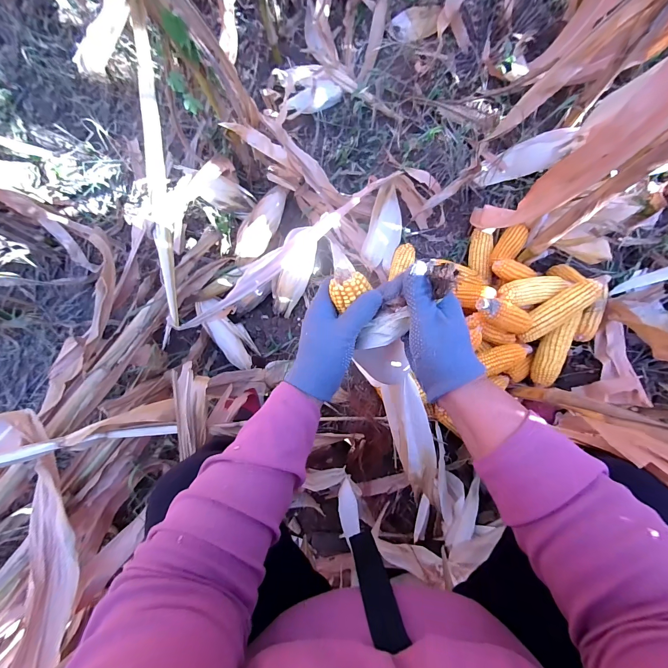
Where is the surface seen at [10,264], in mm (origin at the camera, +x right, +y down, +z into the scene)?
(-953, -206, 963)

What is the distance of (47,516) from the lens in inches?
19.64

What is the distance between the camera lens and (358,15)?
94.9 cm

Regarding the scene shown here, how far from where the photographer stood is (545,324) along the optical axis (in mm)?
647

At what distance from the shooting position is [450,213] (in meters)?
0.79

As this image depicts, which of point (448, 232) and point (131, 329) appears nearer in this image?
point (131, 329)

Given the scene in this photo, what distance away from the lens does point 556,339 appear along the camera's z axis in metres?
0.67

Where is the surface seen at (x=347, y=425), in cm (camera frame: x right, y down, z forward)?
(3.0, 20.7, 74.3)

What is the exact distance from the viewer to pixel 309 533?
2.414 ft

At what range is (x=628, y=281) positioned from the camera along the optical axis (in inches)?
28.39

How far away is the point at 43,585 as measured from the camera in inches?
18.30

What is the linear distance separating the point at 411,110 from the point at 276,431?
34.91 inches

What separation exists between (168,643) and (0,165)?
1322 mm

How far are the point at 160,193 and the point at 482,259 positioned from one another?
2.180 ft

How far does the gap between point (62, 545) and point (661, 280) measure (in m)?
1.19

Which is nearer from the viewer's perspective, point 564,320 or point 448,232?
point 564,320

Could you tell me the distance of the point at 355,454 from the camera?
2.344 ft

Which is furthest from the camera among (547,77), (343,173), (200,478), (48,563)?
(343,173)

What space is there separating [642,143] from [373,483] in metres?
0.68

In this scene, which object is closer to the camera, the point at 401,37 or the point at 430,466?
the point at 430,466

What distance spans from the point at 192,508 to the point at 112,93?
52.79 inches

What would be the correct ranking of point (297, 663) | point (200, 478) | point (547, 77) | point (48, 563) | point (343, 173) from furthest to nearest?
point (343, 173) > point (547, 77) > point (48, 563) > point (200, 478) > point (297, 663)

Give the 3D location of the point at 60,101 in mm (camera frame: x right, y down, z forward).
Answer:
(-895, -761, 1068)
